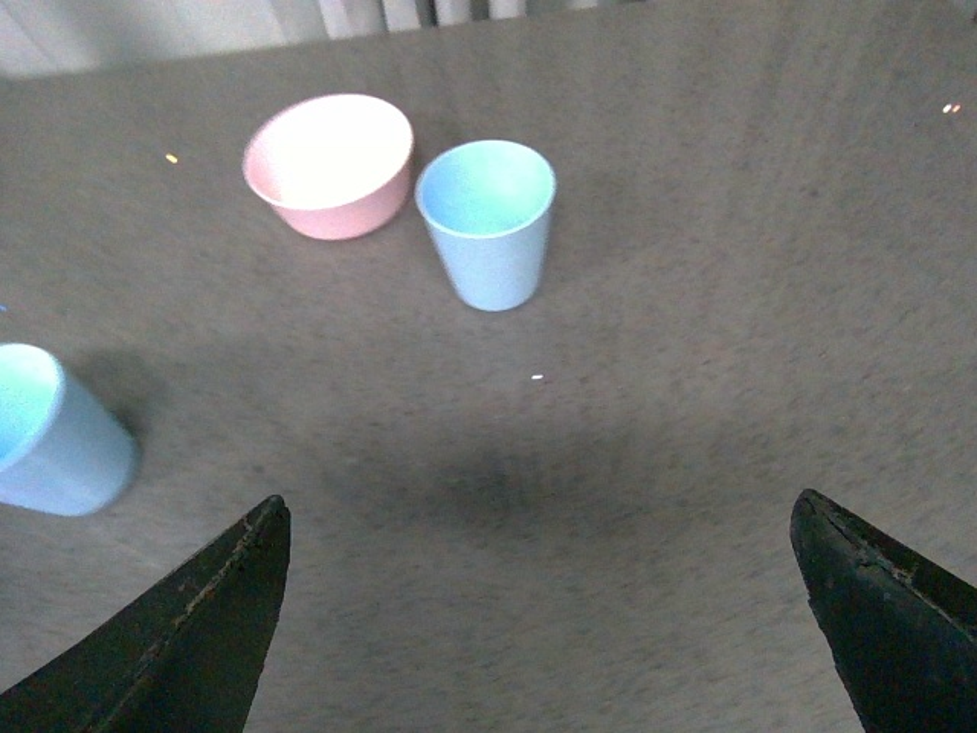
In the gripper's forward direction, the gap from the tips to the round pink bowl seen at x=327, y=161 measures 42.2 cm.
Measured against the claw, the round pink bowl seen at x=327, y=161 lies left.
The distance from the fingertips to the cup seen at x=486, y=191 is 30.6 cm.
